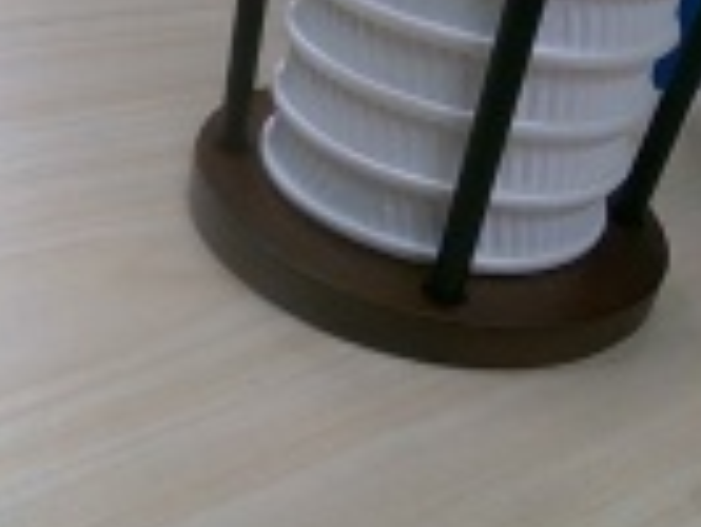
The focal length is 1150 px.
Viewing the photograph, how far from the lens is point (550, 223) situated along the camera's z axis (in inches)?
9.23

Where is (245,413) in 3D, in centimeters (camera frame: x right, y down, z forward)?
(-1.9, 2.6, 20.2)

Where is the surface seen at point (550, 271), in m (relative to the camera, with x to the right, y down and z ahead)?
(0.040, 0.001, 0.243)

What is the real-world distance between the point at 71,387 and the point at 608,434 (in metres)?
0.10

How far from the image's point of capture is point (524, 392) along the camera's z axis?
22.5cm

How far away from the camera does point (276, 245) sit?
0.23 meters

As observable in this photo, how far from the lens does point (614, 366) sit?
0.788 feet

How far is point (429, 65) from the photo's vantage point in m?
0.21

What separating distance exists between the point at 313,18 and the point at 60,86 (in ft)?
0.31

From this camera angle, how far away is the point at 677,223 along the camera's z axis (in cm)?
30.0

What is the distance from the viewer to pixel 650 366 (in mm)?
243

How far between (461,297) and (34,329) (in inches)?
3.19

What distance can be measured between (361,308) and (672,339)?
72 millimetres

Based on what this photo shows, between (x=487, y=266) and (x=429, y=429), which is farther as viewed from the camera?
(x=487, y=266)

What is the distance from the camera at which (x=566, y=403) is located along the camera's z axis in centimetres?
22.5

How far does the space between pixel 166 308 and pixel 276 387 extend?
2.9 cm

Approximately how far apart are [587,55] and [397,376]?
6.8 cm

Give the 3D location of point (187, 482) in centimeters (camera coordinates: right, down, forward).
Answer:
(-2.7, 3.5, 18.5)

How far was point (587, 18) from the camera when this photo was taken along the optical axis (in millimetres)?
209
